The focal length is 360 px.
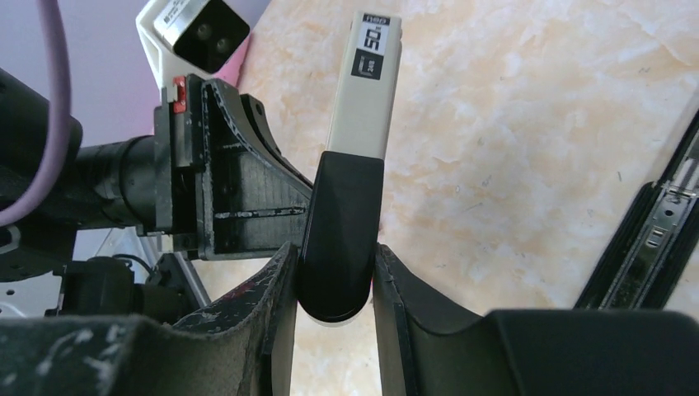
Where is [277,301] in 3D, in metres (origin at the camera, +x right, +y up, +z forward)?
(-0.019, -0.026, 0.093)

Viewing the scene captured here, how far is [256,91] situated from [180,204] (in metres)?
0.397

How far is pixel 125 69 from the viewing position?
0.570 m

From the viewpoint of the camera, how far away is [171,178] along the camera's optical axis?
18.5 cm

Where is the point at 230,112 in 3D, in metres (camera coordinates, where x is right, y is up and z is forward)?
(-0.064, 0.047, 0.192)

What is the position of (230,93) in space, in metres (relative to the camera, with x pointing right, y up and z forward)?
(-0.067, 0.060, 0.200)

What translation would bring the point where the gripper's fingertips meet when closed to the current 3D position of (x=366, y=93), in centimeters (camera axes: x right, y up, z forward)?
(1.1, 6.6, 0.4)

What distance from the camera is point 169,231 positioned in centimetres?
18.3

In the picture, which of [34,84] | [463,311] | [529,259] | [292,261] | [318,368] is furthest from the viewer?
[34,84]

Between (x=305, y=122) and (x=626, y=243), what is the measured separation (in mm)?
355

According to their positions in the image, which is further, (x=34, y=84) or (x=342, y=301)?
(x=34, y=84)

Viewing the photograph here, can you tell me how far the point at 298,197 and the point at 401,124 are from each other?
8.32 inches

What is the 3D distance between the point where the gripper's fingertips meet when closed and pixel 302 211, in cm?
4.9

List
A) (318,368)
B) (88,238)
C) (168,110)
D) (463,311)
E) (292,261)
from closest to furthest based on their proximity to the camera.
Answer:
(463,311)
(292,261)
(168,110)
(318,368)
(88,238)

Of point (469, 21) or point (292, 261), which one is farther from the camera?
point (469, 21)

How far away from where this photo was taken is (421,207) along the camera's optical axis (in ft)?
1.084

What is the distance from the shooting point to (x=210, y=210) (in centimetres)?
18.9

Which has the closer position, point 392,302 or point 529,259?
point 392,302

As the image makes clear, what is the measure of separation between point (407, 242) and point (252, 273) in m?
0.210

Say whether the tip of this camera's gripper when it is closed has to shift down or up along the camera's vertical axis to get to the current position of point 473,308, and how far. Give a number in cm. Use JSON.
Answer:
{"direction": "down", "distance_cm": 6.4}

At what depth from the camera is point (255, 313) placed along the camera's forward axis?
0.077 meters

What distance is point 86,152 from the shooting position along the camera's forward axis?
22.3 cm

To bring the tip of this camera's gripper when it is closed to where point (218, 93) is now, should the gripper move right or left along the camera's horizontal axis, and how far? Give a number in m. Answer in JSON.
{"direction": "left", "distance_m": 0.067}

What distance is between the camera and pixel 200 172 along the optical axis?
0.631 feet

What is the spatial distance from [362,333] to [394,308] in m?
0.257

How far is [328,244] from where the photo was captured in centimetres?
13.4

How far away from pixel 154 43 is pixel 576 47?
31.3cm
